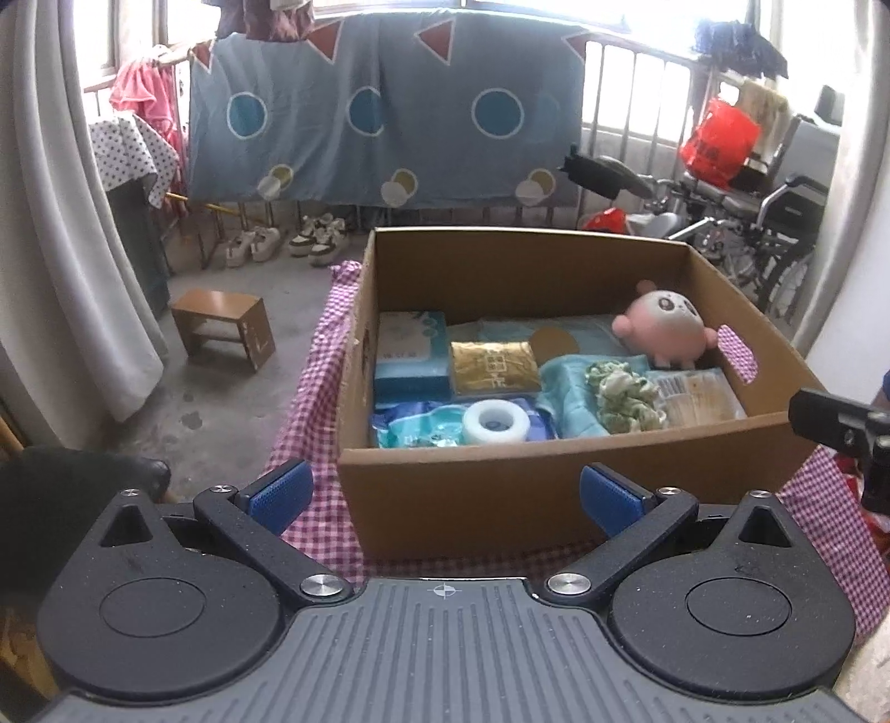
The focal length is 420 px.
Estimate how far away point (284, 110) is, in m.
1.40
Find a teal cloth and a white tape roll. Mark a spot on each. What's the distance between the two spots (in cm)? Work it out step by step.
Teal cloth: at (567, 397), depth ≈ 33.6 cm
White tape roll: at (489, 420), depth ≈ 30.9 cm
Offset in the image plane ≈ 6.9 cm
Depth offset = 33.6 - 30.9 = 2.7 cm
Total distance = √(offset in the image plane² + depth offset²) = √(6.9² + 2.7²) = 7.4 cm
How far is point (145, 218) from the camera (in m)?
1.10
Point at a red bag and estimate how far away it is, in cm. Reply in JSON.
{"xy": [718, 147], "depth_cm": 103.1}
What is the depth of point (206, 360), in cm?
112.8
